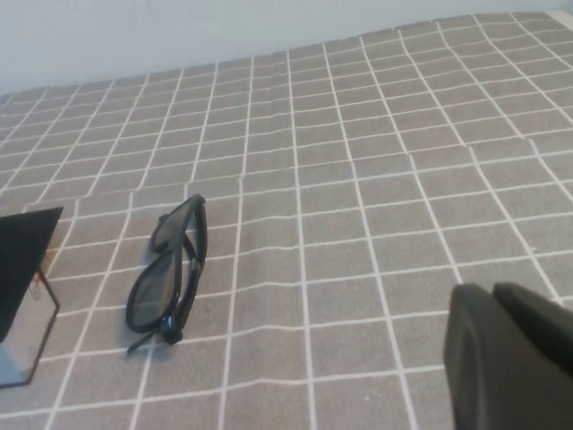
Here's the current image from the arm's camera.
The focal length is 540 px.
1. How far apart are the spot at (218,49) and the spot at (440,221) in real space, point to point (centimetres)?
51.9 centimetres
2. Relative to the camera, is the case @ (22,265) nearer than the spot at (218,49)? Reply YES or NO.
YES
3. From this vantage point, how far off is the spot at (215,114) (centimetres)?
65.9 centimetres
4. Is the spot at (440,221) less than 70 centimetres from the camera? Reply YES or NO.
YES
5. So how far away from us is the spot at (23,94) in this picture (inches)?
32.6 inches
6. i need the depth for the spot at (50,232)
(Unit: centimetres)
40.3 centimetres
